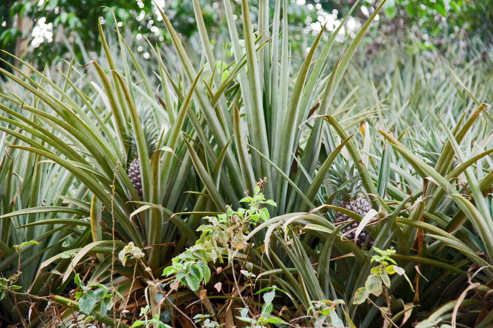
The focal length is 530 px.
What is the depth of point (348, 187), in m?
1.507
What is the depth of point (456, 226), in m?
1.414
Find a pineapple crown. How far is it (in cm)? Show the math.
Location: (147, 133)
Opposite edges: (149, 110), (149, 156)
Apparent span = 156 - 110 = 46 px
Real span ≈ 14.7 cm
Depth = focal length · real span / apparent span = 530 · 14.7 / 46 = 169.4 cm
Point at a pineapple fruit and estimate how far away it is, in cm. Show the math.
Location: (350, 200)
Opposite edges: (339, 162), (362, 246)
Apparent span = √((362 - 339)² + (246 - 162)²) = 87 px
Real span ≈ 25.2 cm
Depth = focal length · real span / apparent span = 530 · 25.2 / 87 = 153.5 cm
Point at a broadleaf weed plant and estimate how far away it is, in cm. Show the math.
Location: (219, 240)
Opposite edges: (175, 280), (265, 180)
Apparent span = √((265 - 175)² + (280 - 180)²) = 135 px
Real span ≈ 34.8 cm
Depth = focal length · real span / apparent span = 530 · 34.8 / 135 = 136.6 cm
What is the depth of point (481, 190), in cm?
138.8
